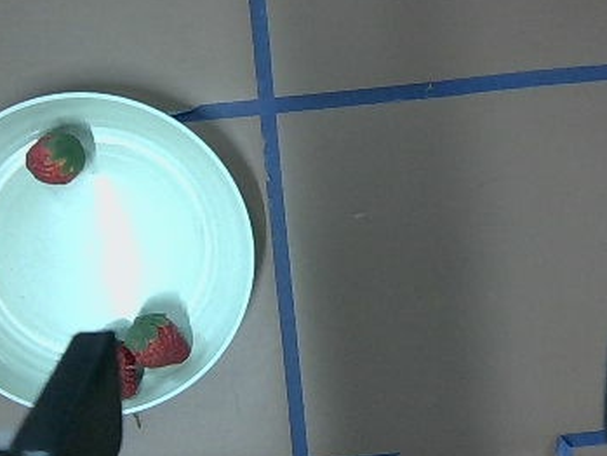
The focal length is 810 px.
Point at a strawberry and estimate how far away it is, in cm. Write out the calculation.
Location: (155, 340)
Edges: (138, 317), (171, 364)
Apparent size = √((171 − 138)² + (364 − 317)²) = 57 px
True size ≈ 3.5 cm
Depth = focal length × true size ÷ apparent size = 810 × 3.5 ÷ 57 = 49.7 cm
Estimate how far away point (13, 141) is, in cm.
48.1
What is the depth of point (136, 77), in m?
0.49
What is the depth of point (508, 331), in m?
0.52
